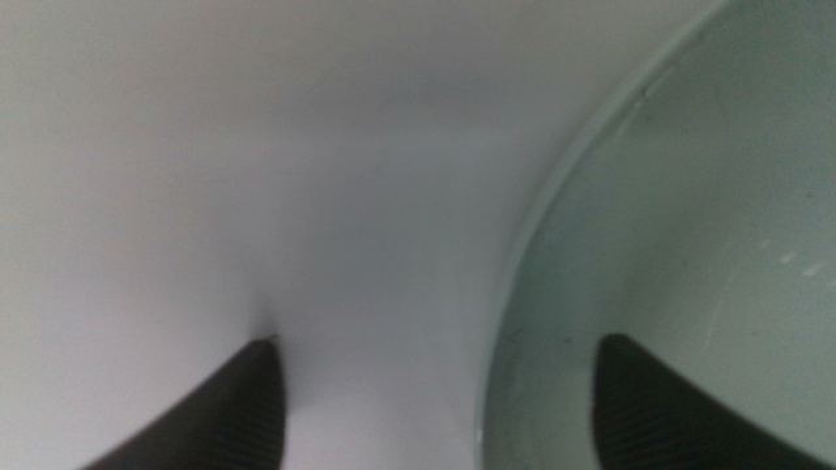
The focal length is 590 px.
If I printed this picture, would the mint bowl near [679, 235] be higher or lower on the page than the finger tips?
Higher.
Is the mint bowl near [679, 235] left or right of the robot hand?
Right.
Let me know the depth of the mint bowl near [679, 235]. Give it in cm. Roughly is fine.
12 cm.
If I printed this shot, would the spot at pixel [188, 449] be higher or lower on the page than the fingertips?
Lower.
